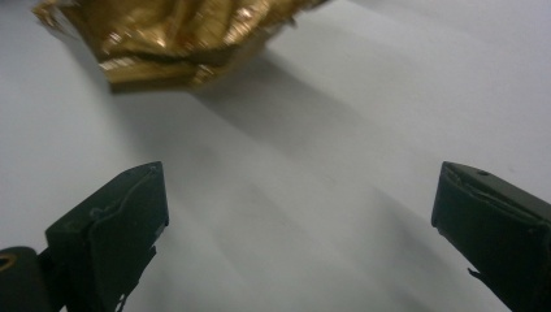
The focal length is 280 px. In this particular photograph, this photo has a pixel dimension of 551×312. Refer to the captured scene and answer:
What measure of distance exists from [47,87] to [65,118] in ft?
0.092

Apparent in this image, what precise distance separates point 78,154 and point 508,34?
231 millimetres

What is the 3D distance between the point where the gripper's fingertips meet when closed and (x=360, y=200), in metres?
0.029

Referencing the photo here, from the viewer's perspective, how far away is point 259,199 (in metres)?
0.121

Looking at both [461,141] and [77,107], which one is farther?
[77,107]

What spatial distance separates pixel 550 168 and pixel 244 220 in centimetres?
13.0

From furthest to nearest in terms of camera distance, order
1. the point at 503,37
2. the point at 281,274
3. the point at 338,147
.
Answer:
the point at 503,37 → the point at 338,147 → the point at 281,274

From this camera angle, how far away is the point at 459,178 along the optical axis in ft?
0.257

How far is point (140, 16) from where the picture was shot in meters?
0.095

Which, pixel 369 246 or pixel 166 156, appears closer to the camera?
pixel 369 246

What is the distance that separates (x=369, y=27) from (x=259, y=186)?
110 millimetres

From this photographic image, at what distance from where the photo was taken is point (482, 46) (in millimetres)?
147

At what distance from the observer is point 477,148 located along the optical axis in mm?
124

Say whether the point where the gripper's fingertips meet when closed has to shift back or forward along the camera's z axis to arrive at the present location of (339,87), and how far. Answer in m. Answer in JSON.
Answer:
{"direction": "forward", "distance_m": 0.030}

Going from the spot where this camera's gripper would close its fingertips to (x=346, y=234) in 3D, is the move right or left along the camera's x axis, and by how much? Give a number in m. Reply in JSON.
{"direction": "right", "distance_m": 0.020}

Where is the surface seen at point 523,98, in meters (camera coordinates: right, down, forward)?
(0.118, -0.028, 0.133)

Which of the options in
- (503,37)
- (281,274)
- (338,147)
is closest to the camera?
(281,274)

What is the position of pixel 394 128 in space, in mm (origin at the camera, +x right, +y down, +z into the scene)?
(56, -13, 131)

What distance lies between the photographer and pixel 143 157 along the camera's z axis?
0.441ft

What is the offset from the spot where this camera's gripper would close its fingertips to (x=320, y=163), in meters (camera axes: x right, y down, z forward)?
(0.012, -0.005, 0.014)

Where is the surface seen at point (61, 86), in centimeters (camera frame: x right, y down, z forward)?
(-12.0, -4.0, 15.8)

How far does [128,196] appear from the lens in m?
0.069

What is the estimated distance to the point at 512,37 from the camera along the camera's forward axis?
0.487 ft

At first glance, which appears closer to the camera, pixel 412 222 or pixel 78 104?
pixel 412 222

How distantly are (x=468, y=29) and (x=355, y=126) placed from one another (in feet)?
0.295

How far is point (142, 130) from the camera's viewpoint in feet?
0.462

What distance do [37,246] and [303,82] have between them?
14.2 cm
